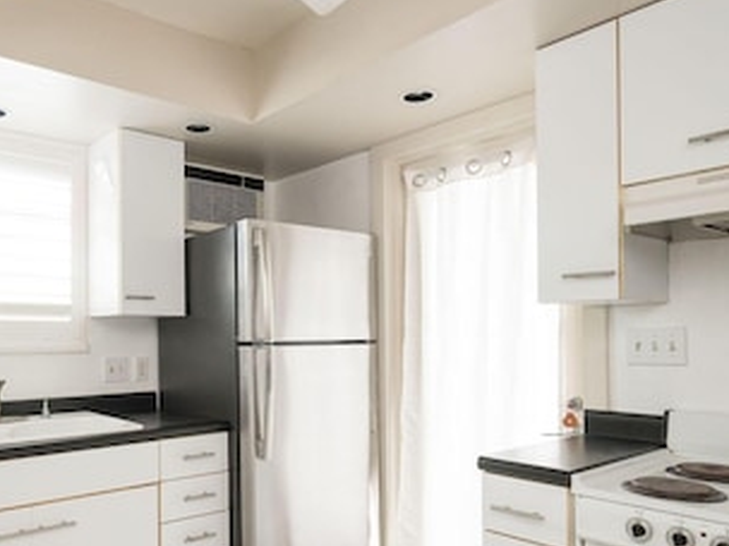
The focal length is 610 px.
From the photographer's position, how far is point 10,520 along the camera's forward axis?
1709 millimetres

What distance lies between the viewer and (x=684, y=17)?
6.07ft

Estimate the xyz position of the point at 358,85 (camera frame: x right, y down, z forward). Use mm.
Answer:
(-50, -662, 2295)

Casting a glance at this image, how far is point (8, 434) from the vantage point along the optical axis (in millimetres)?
2141

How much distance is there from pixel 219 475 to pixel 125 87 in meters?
1.55

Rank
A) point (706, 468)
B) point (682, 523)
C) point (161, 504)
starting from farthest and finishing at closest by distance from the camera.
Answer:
point (161, 504)
point (706, 468)
point (682, 523)

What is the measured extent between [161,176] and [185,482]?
1.35m

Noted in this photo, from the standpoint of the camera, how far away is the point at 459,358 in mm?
2687

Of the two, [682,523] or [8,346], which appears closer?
[682,523]

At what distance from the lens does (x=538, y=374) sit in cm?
244

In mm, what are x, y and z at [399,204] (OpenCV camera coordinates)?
(127, -302, 2966)

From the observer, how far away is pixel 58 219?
2.62 meters

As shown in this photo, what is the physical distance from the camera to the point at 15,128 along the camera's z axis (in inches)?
96.2

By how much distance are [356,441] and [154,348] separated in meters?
1.10

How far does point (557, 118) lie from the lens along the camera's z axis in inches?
80.9

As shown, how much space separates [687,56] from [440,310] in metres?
1.28

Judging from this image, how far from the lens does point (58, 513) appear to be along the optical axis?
183 centimetres

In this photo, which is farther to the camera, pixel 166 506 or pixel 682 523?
pixel 166 506

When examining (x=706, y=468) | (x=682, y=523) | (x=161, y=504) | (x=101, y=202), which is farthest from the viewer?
(x=101, y=202)

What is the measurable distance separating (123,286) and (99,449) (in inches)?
29.6

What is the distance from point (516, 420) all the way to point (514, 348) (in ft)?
0.92

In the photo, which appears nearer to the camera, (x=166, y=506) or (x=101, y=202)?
(x=166, y=506)

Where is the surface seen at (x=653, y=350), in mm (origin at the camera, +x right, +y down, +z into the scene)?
(883, 266, 2136)
